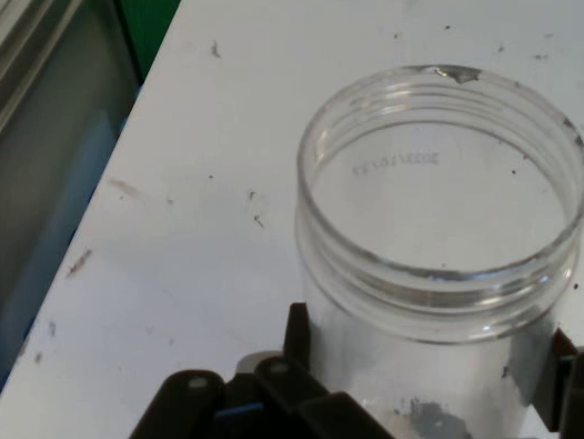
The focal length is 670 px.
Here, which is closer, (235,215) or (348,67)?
(235,215)

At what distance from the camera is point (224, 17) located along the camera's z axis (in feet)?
1.58

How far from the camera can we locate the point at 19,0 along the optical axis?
0.53m

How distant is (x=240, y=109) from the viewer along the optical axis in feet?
1.39

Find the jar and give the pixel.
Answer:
[443, 230]

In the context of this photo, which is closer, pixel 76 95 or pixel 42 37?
pixel 42 37

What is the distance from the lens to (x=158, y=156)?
40.1cm

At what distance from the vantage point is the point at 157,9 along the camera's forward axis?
70.7cm

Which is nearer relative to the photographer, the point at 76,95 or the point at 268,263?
the point at 268,263

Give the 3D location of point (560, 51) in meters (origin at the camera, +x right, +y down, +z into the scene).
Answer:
(0.174, -0.109, 0.441)

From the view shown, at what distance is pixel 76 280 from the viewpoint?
1.144 ft

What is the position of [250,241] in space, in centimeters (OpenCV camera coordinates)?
(-2.2, 1.2, 35.9)

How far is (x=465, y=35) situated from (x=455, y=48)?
0.02 metres

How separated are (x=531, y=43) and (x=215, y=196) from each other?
23.5cm

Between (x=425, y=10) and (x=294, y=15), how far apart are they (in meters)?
0.09

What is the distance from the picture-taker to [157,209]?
0.38 m

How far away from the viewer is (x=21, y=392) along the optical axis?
12.30 inches

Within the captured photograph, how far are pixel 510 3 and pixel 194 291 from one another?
307mm
